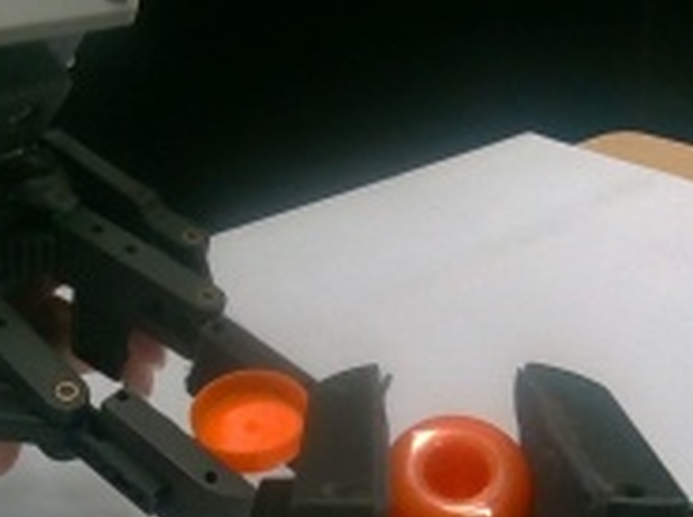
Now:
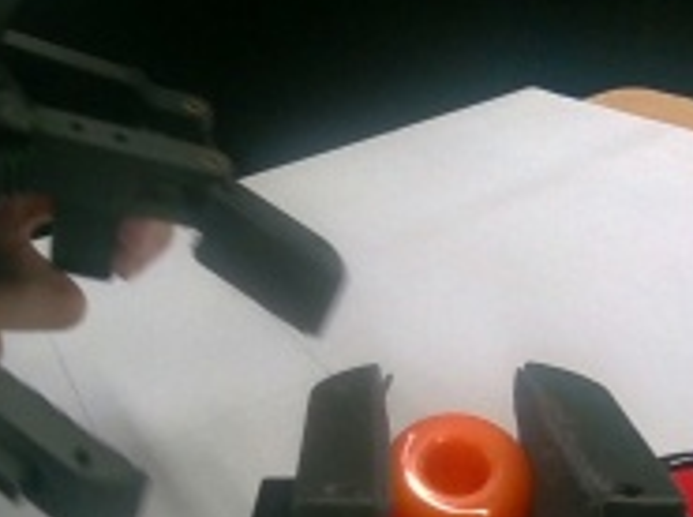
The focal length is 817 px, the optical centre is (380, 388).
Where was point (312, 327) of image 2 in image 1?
hidden
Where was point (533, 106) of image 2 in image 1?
[529, 152]
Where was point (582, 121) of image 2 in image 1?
[576, 168]
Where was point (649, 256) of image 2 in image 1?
[641, 306]
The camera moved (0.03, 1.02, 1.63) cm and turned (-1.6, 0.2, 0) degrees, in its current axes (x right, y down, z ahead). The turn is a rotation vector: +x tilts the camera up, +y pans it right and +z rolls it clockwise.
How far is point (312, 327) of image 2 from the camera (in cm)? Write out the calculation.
Same point in image 1: hidden, so can't triangulate
Depth ≈ 20.7 cm
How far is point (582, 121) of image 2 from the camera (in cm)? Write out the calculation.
Same point in image 1: (576, 168)
Lens distortion: small
Without the rotation = (576, 168) rotated by (1.6, -0.2, 0) degrees = (575, 144)
Shift in y = 144 - 121 = 23 px
Pixels from centre = 144 - 388 = -244 px
Depth = (focal length × move down - pixels from centre × move ahead) / shift = (817 × 1.02 - (-244) × 1.63) / 23 = (833.34 - (-397.72)) / 23 = 1231.06 / 23 = 53.5 cm
